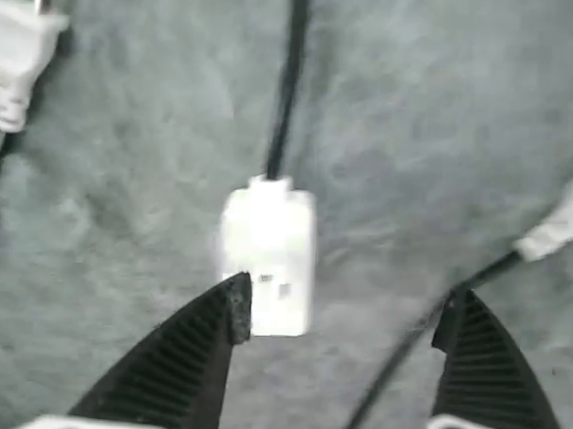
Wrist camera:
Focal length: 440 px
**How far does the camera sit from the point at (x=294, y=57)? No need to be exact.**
0.13 m

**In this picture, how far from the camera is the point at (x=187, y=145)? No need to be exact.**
0.15 m

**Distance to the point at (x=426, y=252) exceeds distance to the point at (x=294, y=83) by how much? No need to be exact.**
0.03 m

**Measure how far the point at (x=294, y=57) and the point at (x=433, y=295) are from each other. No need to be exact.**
0.10 m

